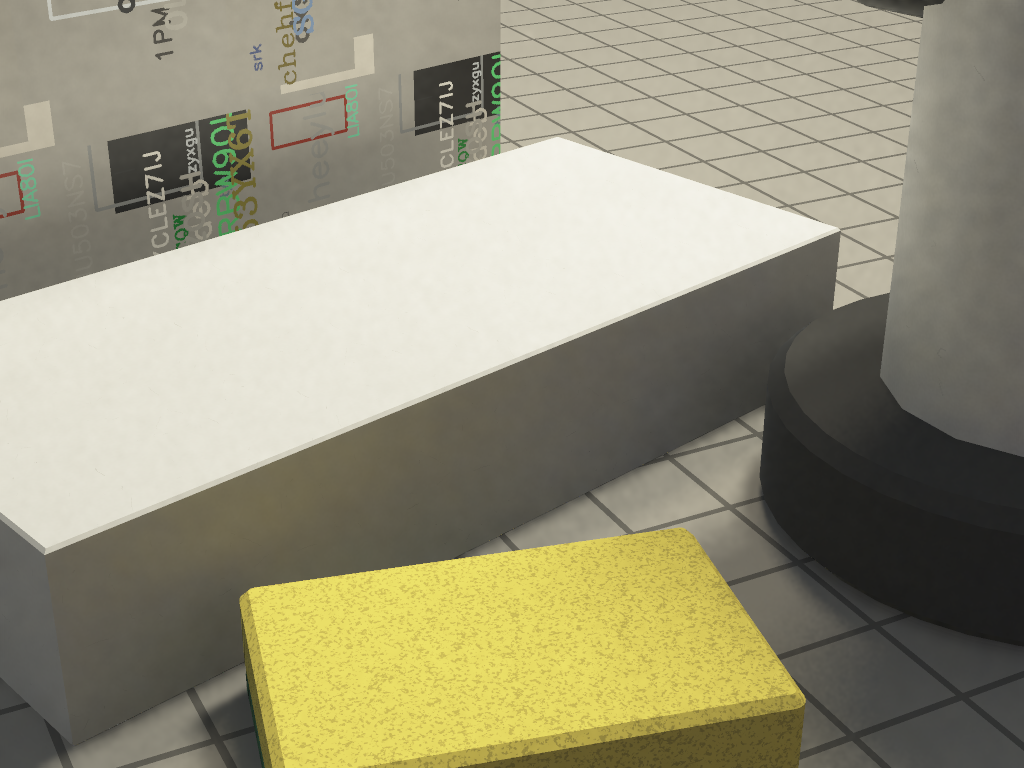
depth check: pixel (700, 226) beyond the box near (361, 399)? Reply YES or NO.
YES.
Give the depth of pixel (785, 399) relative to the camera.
39.5 centimeters.
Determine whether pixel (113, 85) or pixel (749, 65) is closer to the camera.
Pixel (113, 85).
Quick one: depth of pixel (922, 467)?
36.2 centimeters.
